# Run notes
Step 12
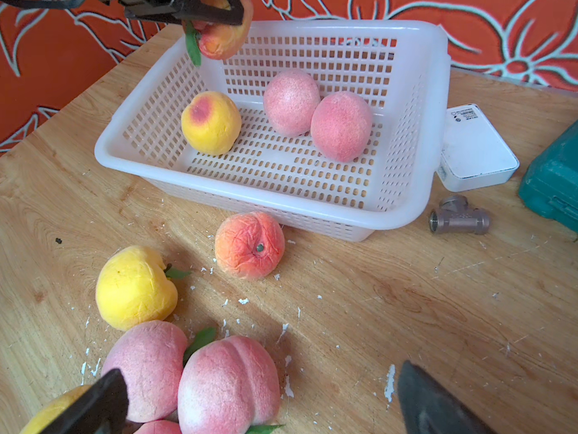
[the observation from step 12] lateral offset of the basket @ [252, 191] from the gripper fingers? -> 0.012 m left
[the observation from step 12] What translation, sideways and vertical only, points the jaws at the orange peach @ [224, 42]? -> 0.045 m left / 0.114 m up
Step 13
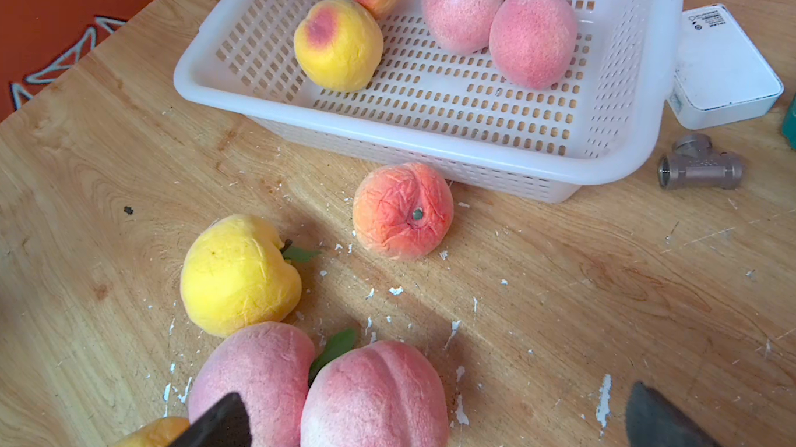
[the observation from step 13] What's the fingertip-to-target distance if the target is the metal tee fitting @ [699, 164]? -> 0.271 m
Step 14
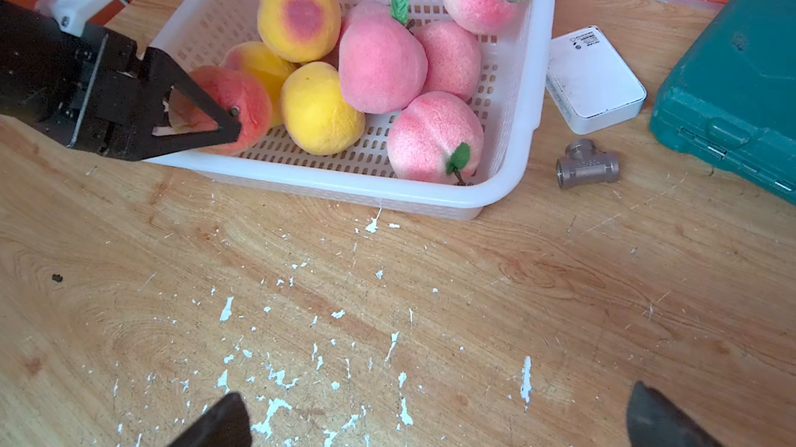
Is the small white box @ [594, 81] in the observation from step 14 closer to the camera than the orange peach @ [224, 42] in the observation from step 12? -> no
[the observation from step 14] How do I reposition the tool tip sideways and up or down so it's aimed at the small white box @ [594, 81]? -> 0.144 m right / 0.006 m up
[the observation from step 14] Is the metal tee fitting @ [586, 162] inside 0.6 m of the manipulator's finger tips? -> yes
